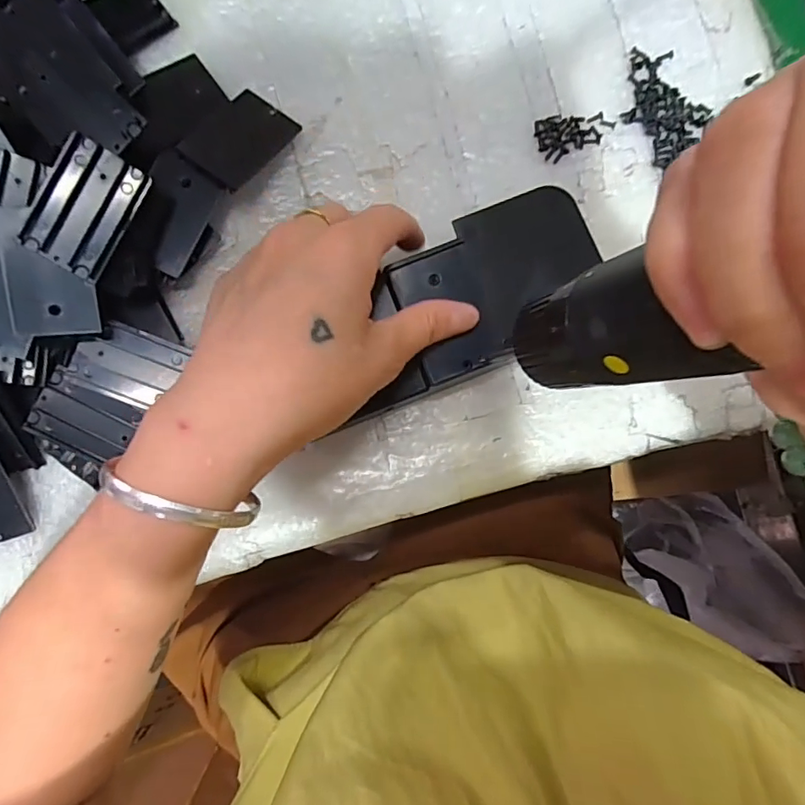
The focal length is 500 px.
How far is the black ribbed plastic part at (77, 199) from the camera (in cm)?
22.1
